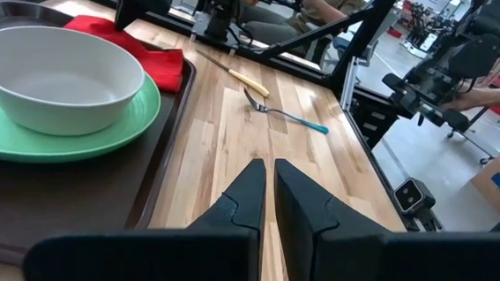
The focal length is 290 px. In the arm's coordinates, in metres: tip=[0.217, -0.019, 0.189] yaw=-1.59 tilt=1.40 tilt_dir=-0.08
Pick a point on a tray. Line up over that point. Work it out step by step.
Tray: at (29, 201)
Where the gripper would land: below the image
Offset right in the image ≈ -0.156 m
Offset up in the image ≈ 0.104 m
Image right, in the arm's axes = (cos(yaw), sin(yaw)) = (cos(-1.59), sin(-1.59)) = (-0.019, -1.000)
Image up, in the arm's axes = (-sin(yaw), cos(yaw)) = (1.000, -0.019)
Move = offset right × image right + offset up × image up = -0.156 × (-0.019, -1.000) + 0.104 × (1.000, -0.019) = (0.107, 0.154) m
New position = tip + move = (0.217, -0.019) + (0.107, 0.154) = (0.324, 0.135) m
Distance to move = √(0.107² + 0.154²) = 0.188 m
Lined up to begin with (within 0.02 m)? 0.188 ≥ 0.02, so no
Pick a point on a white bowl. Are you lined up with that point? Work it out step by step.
White bowl: at (63, 79)
Where the gripper would land: below the image
Offset right in the image ≈ -0.220 m
Offset up in the image ≈ 0.277 m
Image right, in the arm's axes = (cos(yaw), sin(yaw)) = (cos(-1.59), sin(-1.59)) = (-0.019, -1.000)
Image up, in the arm's axes = (-sin(yaw), cos(yaw)) = (1.000, -0.019)
Move = offset right × image right + offset up × image up = -0.220 × (-0.019, -1.000) + 0.277 × (1.000, -0.019) = (0.281, 0.215) m
New position = tip + move = (0.217, -0.019) + (0.281, 0.215) = (0.498, 0.196) m
Distance to move = √(0.281² + 0.215²) = 0.354 m
Lined up (within 0.02 m)? 0.354 ≥ 0.02, so no
